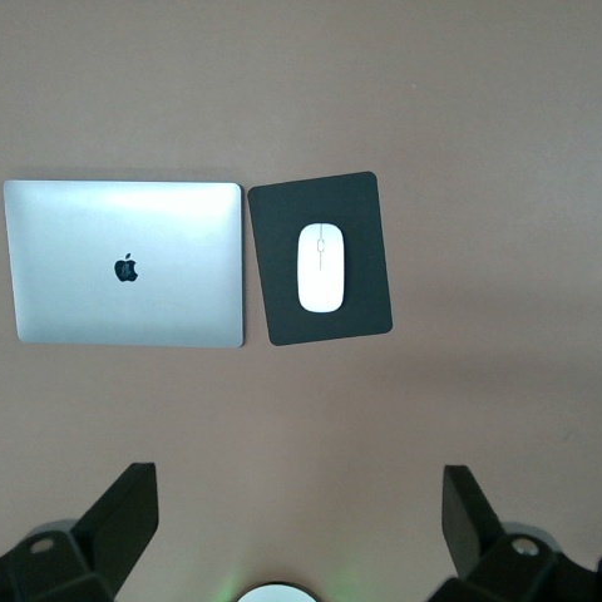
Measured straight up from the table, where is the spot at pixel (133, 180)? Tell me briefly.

Its height is 0.0 inches.

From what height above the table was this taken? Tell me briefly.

It's 24.9 inches up.

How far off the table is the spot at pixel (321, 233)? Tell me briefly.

Its height is 0.8 inches.

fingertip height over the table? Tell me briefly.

The drop is 18.9 inches.

